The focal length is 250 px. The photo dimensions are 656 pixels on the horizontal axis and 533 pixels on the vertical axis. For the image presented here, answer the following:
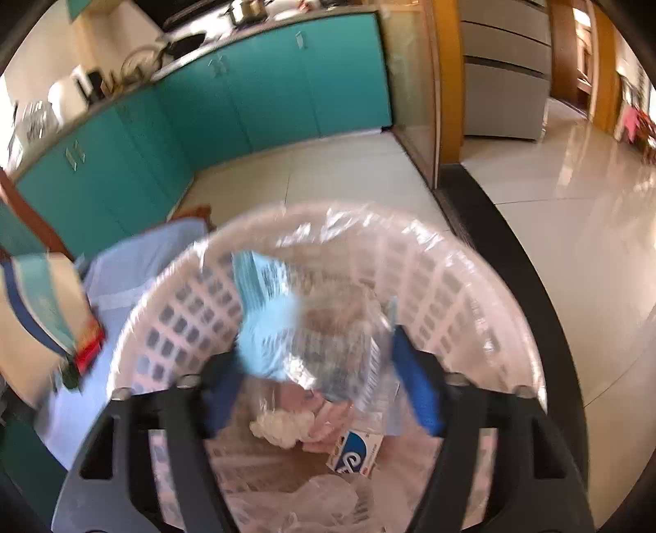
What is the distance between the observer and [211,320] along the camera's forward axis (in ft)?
0.701

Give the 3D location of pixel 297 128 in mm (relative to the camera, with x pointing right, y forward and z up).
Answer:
(-154, 1297, 792)

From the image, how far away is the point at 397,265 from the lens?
190mm

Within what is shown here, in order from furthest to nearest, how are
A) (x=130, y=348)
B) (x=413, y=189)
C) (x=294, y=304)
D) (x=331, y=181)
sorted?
(x=331, y=181)
(x=413, y=189)
(x=130, y=348)
(x=294, y=304)

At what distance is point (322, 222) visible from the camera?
19.6cm

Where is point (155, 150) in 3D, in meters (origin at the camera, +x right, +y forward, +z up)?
(-0.917, 1.032, 0.629)

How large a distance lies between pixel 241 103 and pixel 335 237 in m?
1.364

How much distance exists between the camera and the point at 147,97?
0.895 m

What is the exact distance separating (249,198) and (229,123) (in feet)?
1.777

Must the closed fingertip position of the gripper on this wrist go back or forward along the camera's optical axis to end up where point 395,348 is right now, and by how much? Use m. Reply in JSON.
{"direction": "back", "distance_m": 0.030}

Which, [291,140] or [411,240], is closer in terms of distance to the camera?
[411,240]

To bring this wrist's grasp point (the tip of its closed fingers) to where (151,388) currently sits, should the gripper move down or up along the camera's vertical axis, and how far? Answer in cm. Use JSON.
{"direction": "down", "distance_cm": 6.2}

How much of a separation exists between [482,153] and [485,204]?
0.502 metres

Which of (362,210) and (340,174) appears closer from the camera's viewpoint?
(362,210)

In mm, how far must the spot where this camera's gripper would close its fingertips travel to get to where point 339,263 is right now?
99

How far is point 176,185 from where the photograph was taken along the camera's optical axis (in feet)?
4.074

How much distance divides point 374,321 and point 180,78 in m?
1.592

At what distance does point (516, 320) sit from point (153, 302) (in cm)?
25.2

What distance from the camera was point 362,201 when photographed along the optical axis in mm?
969

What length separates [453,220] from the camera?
783 mm

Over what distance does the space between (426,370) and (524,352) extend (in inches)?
2.76

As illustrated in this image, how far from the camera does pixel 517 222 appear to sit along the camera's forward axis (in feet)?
2.403

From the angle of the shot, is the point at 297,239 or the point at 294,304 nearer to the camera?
the point at 294,304

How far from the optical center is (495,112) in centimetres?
98.4

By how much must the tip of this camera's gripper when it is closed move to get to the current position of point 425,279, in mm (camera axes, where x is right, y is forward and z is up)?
(72, 43, 27)

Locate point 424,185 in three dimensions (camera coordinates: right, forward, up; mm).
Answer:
(419, 968, 343)

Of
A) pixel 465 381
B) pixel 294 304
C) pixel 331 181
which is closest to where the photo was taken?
pixel 465 381
